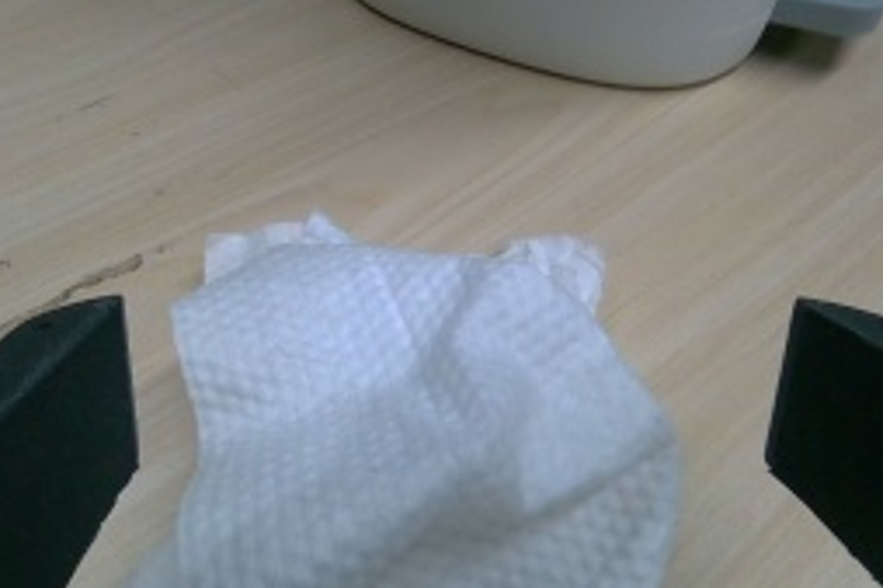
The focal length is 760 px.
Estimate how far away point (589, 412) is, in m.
0.128
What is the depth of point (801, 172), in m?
0.236
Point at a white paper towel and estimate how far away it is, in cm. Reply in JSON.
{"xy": [418, 579], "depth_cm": 13.2}
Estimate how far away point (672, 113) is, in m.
0.259
